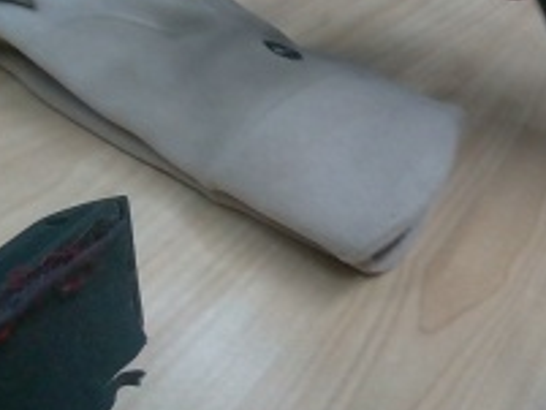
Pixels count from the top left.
In the actual world, the spot at pixel column 397, row 373 is how far from the spot at pixel column 169, row 25 (millimeters)? Leave out the unit. -> 154
Need depth of the spot at pixel column 31, row 185 from the camera. (in millimeters) Leave out the unit. -> 204
depth of the spot at pixel column 177, row 123
(in millimeters) Leave out the unit. -> 203
Which is the more distant of the spot at pixel column 397, row 373 and the spot at pixel column 378, row 164? -> spot at pixel column 378, row 164
